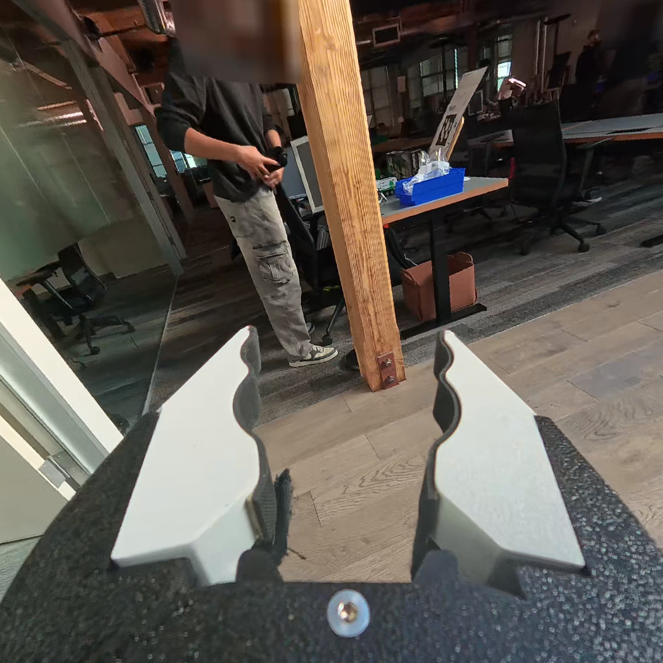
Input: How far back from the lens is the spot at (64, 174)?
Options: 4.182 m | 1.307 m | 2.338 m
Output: 2.338 m
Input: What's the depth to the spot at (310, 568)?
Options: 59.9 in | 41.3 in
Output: 41.3 in
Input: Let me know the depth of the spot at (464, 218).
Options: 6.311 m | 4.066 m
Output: 4.066 m
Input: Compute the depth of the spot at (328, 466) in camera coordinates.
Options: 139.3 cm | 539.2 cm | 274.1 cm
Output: 139.3 cm
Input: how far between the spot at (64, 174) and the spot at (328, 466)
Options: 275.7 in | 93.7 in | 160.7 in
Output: 93.7 in
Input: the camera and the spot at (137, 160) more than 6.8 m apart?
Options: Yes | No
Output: No
